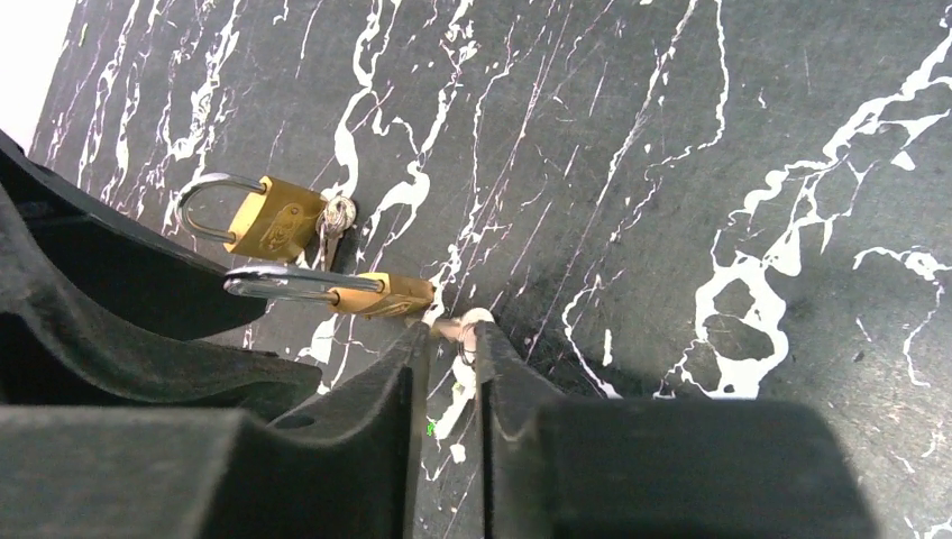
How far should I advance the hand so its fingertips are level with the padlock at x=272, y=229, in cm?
6.4cm
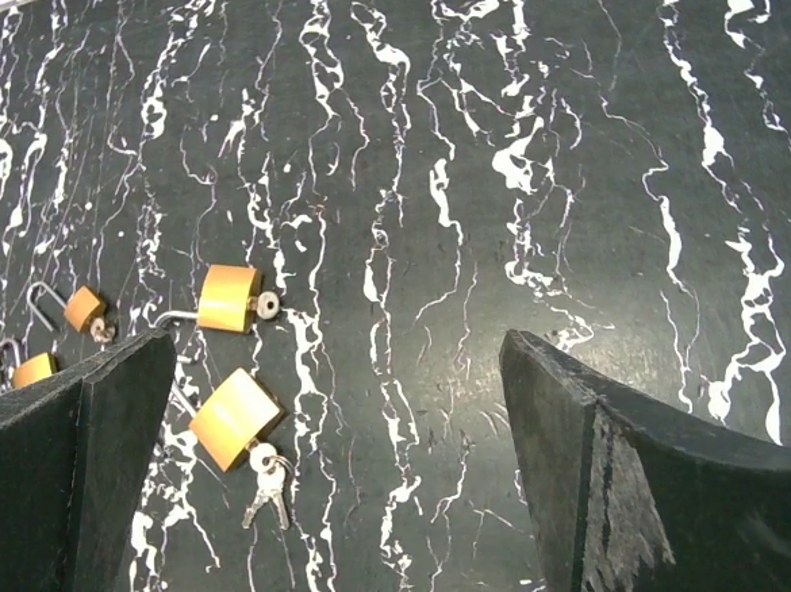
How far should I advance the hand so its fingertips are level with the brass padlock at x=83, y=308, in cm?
19.7cm
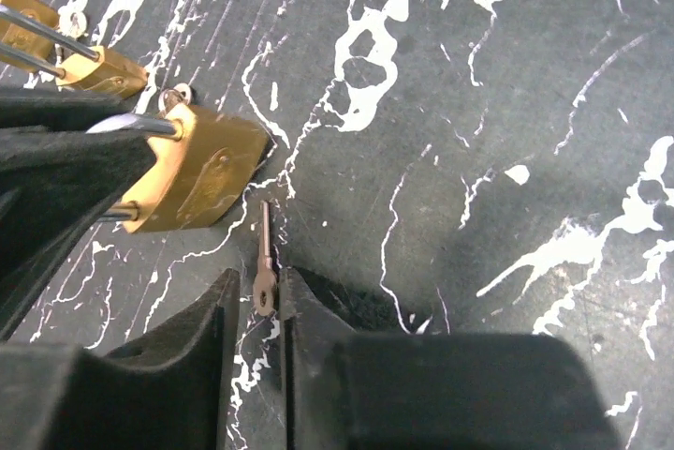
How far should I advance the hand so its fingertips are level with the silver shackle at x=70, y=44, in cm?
7.5cm
